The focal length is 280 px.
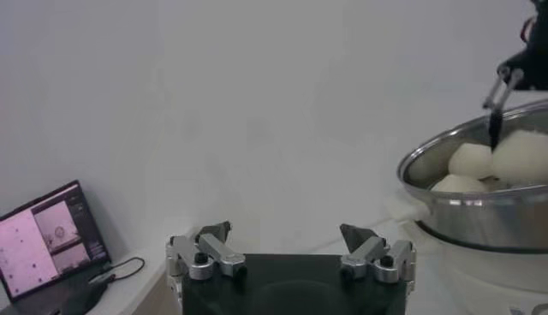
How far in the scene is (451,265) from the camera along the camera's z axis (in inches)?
15.35

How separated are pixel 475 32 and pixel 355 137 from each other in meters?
0.357

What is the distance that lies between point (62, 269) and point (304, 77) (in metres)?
0.856

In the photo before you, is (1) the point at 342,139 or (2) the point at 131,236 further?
(2) the point at 131,236

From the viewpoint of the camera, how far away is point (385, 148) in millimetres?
715

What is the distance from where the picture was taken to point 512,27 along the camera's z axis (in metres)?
0.635

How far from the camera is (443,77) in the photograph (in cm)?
66.9

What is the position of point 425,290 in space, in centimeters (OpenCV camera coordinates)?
(26.5, 23.2, 49.1)

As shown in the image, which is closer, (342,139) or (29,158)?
(342,139)

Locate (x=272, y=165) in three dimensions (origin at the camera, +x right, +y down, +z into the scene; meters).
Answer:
(-0.007, 0.018, 0.748)

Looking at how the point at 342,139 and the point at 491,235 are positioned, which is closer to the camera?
the point at 491,235

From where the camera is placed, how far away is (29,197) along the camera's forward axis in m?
0.820

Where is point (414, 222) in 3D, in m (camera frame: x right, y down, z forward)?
(0.208, 0.094, 0.417)

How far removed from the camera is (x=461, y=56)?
0.656 m

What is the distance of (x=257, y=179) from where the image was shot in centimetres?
75.8

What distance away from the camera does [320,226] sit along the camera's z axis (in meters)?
0.770

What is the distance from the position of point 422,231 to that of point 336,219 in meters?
0.372

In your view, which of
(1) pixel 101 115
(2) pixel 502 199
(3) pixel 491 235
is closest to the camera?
(2) pixel 502 199

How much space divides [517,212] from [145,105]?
77.6 cm

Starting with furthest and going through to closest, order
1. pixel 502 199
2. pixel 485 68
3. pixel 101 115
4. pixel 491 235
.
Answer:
pixel 101 115
pixel 485 68
pixel 491 235
pixel 502 199

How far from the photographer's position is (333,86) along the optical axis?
0.696 m

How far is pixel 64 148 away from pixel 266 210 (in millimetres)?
595

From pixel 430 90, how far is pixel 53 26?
97.0 cm
